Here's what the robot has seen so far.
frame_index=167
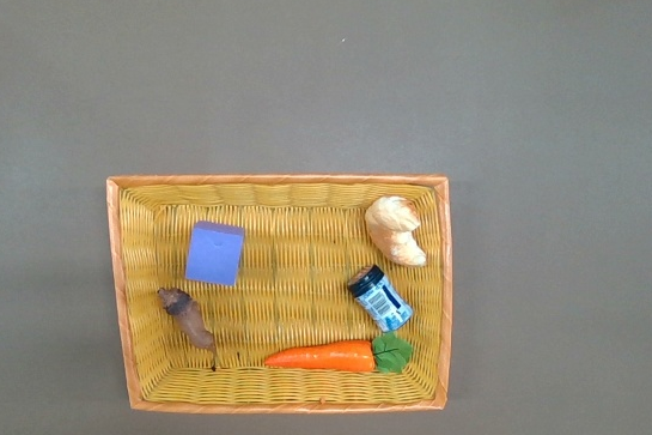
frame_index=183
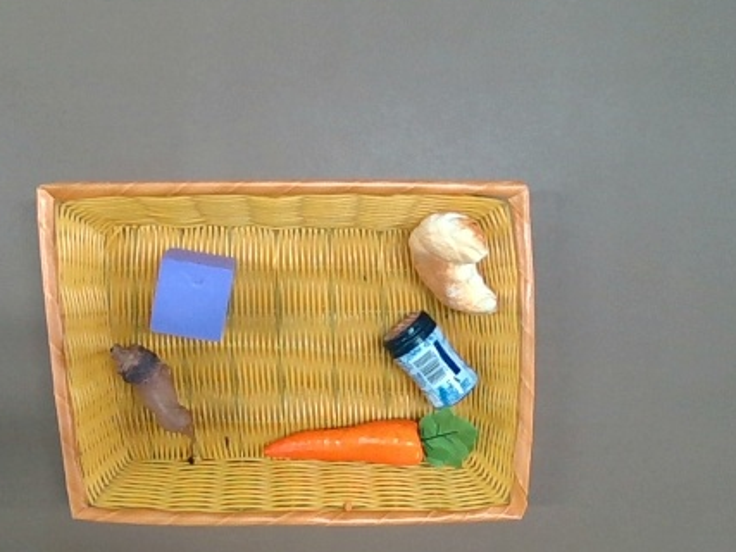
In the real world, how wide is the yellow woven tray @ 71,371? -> 28.2 cm.
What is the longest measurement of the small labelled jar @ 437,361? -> 8.2 cm.
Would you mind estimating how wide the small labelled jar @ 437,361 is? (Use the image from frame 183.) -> 4.2 cm.
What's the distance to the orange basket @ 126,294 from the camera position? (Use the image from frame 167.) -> 54.2 cm.
